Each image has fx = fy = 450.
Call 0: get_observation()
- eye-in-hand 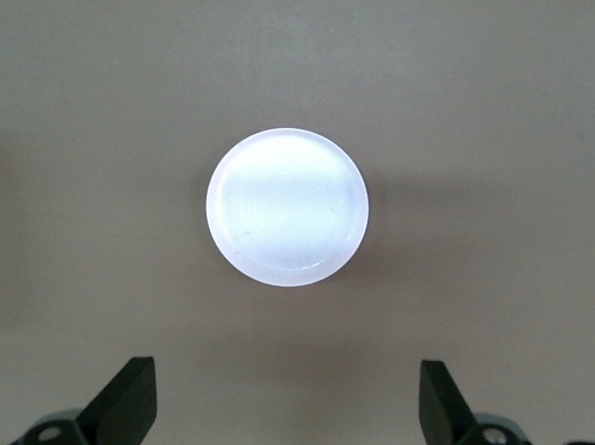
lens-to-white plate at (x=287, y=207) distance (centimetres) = 53.0
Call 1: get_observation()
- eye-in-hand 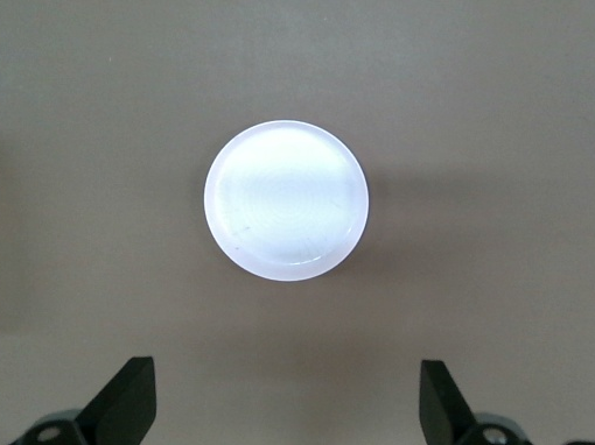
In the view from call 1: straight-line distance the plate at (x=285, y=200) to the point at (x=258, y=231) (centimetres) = 4.9
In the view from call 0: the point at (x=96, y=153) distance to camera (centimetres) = 53.4
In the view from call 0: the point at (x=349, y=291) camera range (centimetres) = 55.3
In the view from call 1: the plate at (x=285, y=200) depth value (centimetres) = 52.3
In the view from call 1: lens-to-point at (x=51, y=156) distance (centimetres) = 53.5
